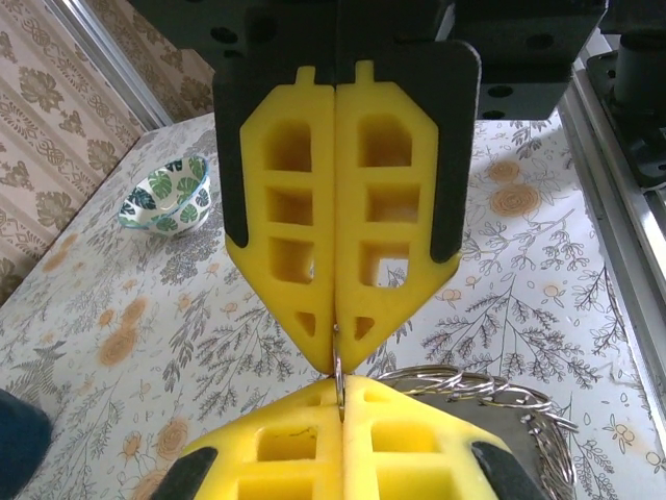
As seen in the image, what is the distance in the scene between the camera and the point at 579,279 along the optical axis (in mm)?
274

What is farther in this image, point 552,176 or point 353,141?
point 552,176

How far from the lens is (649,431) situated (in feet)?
0.678

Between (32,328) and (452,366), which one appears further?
(32,328)

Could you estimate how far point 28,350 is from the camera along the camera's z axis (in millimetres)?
455

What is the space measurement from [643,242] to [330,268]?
290mm

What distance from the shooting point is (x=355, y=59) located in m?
0.073

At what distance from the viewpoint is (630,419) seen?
21.3 centimetres

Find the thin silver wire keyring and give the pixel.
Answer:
(463, 379)

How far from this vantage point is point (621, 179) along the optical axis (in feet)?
1.040

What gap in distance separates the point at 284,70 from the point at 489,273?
10.39 inches

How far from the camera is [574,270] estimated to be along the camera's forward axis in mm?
280

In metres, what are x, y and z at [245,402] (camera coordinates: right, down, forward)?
(-0.069, 0.115, 0.307)

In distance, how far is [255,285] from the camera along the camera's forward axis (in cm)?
9.0

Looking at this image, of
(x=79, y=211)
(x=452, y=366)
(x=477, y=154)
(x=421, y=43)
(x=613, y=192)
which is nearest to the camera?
(x=421, y=43)

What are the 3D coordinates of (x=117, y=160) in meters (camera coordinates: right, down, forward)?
(-0.415, -0.170, 0.761)

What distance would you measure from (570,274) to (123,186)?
655 mm

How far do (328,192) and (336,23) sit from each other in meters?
0.031
